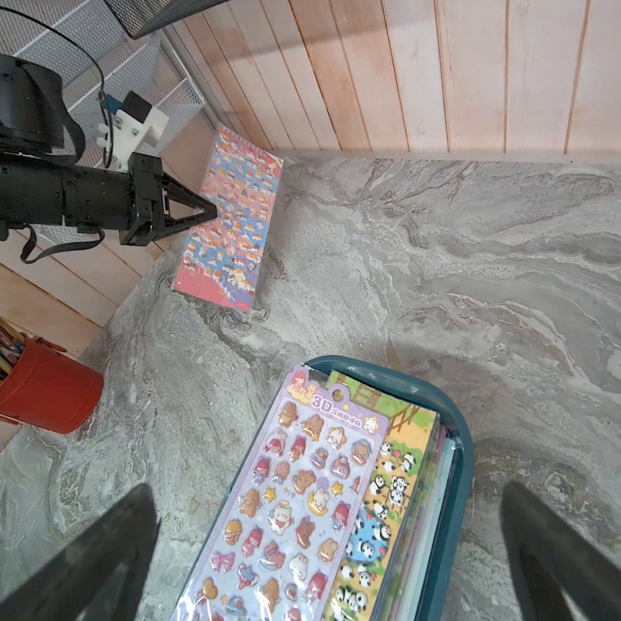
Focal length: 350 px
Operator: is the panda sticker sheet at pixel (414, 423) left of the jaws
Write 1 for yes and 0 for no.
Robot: 0
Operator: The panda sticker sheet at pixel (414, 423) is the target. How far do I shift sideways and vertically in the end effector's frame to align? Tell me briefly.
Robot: It's 62 millimetres right and 105 millimetres down.
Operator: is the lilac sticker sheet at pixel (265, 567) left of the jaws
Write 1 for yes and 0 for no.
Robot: 1
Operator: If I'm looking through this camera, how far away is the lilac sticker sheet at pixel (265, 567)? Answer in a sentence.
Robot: By my estimate, the lilac sticker sheet at pixel (265, 567) is 244 millimetres from the camera.
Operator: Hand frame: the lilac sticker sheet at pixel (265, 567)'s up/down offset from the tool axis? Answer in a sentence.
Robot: In the gripper frame, the vertical correction needed to align with the lilac sticker sheet at pixel (265, 567) is 174 millimetres down.
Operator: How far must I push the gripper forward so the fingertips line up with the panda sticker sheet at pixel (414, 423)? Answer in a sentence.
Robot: Counting only the direction the gripper points, the panda sticker sheet at pixel (414, 423) is ahead of the jaw tips by 138 millimetres.
